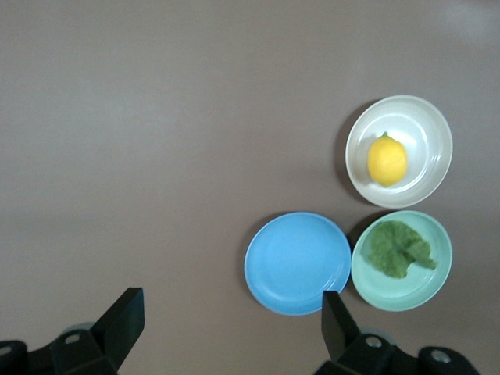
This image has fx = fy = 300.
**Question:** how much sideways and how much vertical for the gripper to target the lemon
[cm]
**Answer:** right 23.2 centimeters / up 8.3 centimeters

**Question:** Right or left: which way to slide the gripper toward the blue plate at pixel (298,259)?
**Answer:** right

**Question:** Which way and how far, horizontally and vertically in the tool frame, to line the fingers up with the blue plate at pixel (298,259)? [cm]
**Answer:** right 9.5 centimeters / down 10.2 centimeters

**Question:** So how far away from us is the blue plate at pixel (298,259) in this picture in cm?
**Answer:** 56.7 centimeters

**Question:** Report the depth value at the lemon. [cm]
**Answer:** 49.5 centimeters

